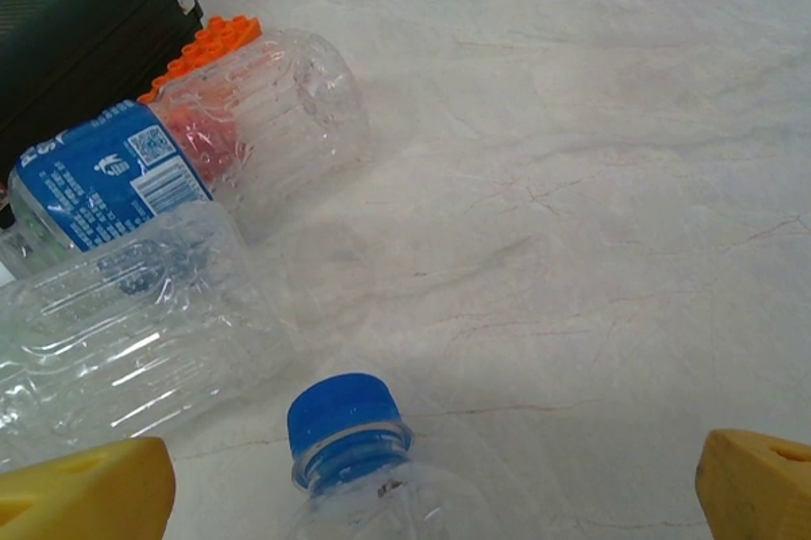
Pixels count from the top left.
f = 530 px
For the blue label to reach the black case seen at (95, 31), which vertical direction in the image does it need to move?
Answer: up
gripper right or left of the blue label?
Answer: right
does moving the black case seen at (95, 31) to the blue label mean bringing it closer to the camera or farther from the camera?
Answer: closer
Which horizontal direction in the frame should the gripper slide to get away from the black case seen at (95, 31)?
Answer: right
